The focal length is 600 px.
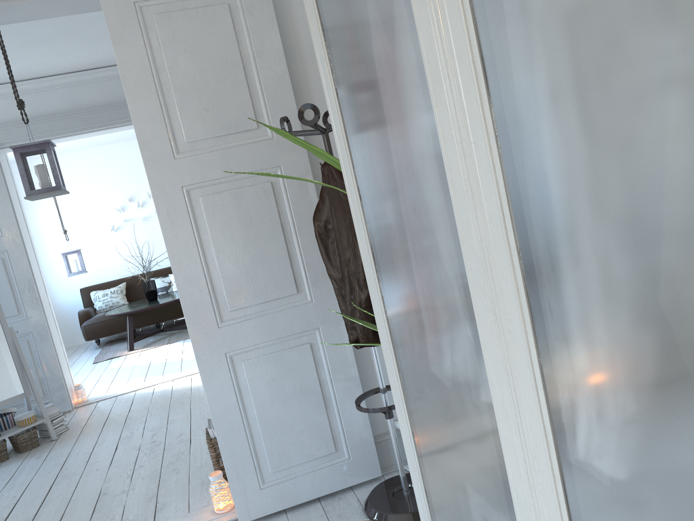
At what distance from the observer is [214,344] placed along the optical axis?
253cm

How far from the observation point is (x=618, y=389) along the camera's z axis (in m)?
2.49

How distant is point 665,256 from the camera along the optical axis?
247 centimetres

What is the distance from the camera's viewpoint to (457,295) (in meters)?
3.12

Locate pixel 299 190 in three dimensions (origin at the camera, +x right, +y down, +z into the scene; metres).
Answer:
(-0.20, -0.35, 2.58)

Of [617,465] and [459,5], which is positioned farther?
[617,465]

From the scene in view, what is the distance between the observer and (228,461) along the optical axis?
258cm

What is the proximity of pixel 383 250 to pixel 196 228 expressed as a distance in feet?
4.30

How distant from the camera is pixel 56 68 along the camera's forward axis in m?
4.86

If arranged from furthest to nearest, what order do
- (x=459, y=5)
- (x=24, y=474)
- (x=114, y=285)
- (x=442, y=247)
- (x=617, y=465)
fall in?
(x=114, y=285) > (x=24, y=474) > (x=442, y=247) > (x=617, y=465) > (x=459, y=5)

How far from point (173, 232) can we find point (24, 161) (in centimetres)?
175

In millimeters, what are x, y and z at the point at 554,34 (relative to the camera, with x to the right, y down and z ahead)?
(926, -1054, 2680)

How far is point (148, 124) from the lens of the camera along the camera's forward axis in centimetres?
241

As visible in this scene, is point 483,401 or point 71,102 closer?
point 483,401

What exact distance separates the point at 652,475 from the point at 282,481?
1.52 metres

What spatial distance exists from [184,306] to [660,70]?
219 cm

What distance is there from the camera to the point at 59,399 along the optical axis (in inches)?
205

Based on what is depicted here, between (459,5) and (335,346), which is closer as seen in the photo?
(459,5)

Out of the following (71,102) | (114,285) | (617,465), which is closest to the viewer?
(617,465)

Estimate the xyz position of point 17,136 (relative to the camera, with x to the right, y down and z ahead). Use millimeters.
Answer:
(-2765, -1135, 5039)

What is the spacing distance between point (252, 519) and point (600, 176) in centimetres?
214

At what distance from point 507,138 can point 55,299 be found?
25.7ft

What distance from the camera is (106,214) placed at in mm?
9015
